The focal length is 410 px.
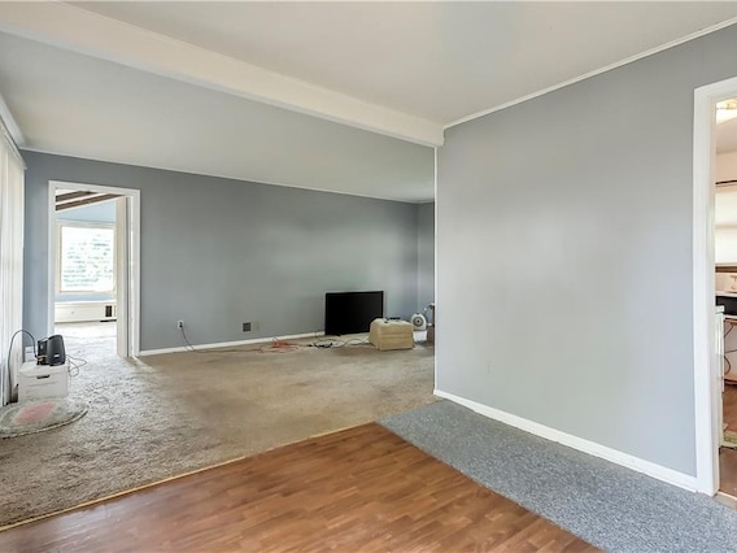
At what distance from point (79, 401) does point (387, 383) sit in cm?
278

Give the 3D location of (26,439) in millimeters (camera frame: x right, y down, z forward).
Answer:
(-2324, 1108, 2852)

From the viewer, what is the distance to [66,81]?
2.97 meters

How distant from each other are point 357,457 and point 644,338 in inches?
74.3

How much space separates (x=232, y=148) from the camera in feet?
15.1

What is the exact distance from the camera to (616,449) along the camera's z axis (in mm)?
2493

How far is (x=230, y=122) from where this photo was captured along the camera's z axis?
376 centimetres

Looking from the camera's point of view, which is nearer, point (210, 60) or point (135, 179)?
point (210, 60)

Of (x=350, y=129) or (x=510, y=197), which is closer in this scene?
(x=510, y=197)

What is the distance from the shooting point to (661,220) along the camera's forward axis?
229 cm

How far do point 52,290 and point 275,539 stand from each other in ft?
15.3

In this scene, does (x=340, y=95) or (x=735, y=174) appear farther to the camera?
(x=735, y=174)

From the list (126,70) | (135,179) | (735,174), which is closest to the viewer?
(126,70)

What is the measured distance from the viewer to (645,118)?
92.8 inches

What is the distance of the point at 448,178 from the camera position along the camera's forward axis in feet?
11.9

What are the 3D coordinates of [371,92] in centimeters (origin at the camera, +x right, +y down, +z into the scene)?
(3, -133, 297)

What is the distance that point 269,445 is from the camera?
277 cm

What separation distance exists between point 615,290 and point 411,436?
1.67 meters

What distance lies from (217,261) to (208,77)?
157 inches

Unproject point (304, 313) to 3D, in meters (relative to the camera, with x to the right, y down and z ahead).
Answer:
(-1.09, 0.63, 6.98)

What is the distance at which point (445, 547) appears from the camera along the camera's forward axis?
1.76 meters

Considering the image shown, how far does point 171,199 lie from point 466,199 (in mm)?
4246

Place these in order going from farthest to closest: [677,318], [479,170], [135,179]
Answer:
[135,179]
[479,170]
[677,318]
